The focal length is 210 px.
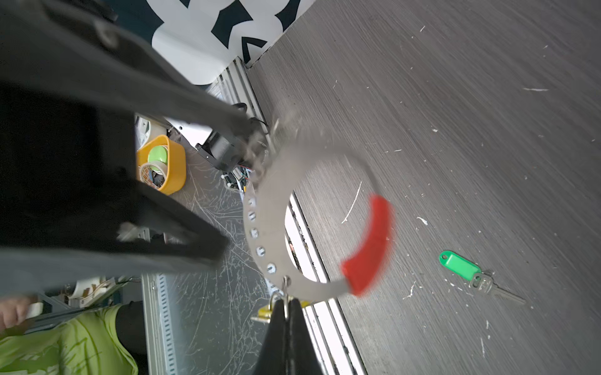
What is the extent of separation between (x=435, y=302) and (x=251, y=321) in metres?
0.334

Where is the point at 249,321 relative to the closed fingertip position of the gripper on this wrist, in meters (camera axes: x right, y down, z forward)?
(-0.076, 0.207, 0.345)

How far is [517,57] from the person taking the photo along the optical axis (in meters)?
0.296

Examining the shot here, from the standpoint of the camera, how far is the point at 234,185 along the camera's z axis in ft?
1.721

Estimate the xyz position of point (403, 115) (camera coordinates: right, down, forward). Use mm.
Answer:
(200, -119, 359)

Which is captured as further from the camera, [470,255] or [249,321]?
[249,321]

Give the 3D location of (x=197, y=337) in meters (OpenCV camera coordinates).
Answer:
(-0.211, 0.332, 0.504)

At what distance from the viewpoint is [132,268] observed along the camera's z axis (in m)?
0.072

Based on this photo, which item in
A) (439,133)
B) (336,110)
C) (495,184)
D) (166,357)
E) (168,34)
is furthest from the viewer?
(166,357)

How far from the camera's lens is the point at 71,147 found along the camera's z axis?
9.1 centimetres

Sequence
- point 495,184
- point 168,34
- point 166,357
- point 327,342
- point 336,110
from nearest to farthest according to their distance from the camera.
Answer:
point 495,184 < point 327,342 < point 336,110 < point 168,34 < point 166,357

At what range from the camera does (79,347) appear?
654 millimetres

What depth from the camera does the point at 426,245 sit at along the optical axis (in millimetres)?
314

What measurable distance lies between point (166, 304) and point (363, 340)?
52.3cm

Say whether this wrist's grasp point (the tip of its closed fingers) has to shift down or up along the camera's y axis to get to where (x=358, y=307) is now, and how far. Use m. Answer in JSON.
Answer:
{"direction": "down", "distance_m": 0.132}

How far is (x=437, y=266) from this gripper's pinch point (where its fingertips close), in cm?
30.7

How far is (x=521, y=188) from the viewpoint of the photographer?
0.273 meters

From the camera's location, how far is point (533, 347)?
247 millimetres

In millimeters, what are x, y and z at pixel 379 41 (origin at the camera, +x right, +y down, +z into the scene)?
(178, -264, 401)

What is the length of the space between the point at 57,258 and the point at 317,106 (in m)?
0.447

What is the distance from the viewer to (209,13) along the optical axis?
1.663ft

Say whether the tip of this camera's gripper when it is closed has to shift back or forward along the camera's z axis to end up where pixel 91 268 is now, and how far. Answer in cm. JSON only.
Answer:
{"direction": "back", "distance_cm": 2.5}

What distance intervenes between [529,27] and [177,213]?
19.32 inches

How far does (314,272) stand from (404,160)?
242 mm

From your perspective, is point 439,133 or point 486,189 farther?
point 439,133

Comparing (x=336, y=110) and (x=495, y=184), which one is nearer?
(x=495, y=184)
